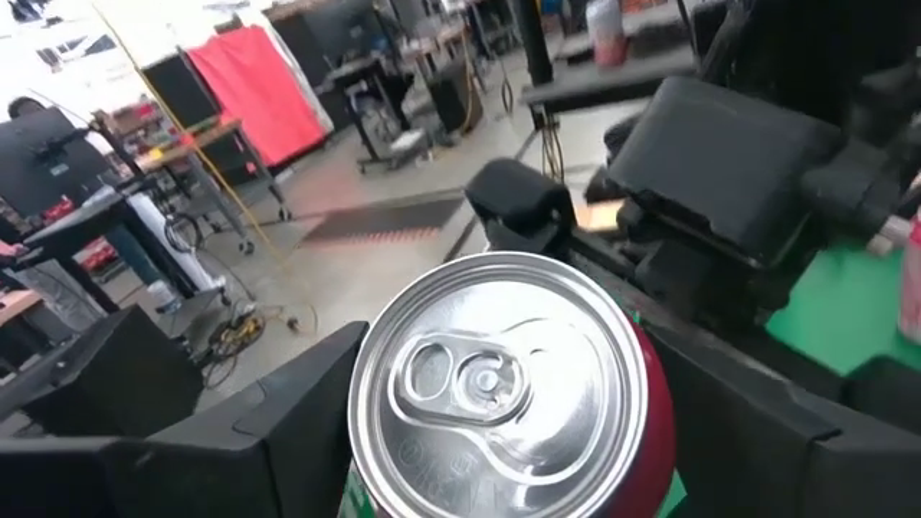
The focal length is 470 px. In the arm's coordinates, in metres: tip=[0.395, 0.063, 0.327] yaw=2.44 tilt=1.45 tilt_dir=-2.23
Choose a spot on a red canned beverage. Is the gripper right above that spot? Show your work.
Red canned beverage: at (510, 402)
Spot straight below the gripper: (507, 344)
Gap right in the picture ≈ 0.001 m
Gap up in the picture ≈ -0.028 m
Picture right, in the arm's axes = (cos(yaw), sin(yaw)) = (cos(2.44), sin(2.44)) = (-0.764, 0.645)
Picture up, in the arm's axes = (-sin(yaw), cos(yaw)) = (-0.645, -0.764)
Move = gap right × picture right + gap up × picture up = 0.001 × (-0.764, 0.645) + (-0.028) × (-0.645, -0.764) = (0.017, 0.022) m
Goal = tip + move = (0.395, 0.063) + (0.017, 0.022) = (0.412, 0.085) m
Length of the move = √(0.017² + 0.022²) = 0.028 m
Lined up (within 0.02 m)? 0.028 ≥ 0.02, so no
